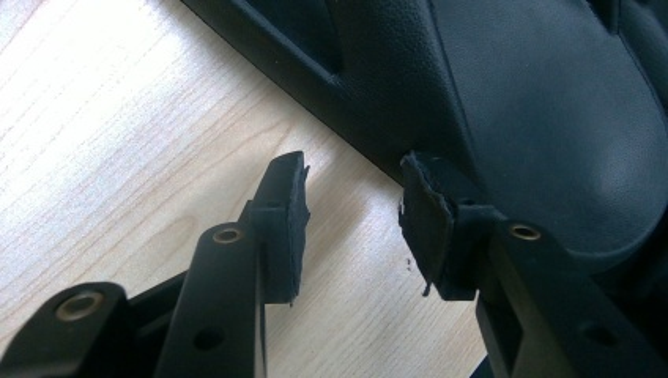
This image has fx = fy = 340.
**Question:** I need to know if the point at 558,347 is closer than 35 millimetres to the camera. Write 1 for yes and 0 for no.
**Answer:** 0

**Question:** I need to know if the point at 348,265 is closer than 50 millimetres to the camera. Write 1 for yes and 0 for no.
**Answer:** 0

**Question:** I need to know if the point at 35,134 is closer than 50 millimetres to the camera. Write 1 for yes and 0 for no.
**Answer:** 0

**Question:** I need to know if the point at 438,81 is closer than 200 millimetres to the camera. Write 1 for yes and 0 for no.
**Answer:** 1

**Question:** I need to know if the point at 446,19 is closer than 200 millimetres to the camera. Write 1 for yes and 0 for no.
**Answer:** 1

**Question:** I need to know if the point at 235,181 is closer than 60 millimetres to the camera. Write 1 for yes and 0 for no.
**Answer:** 0

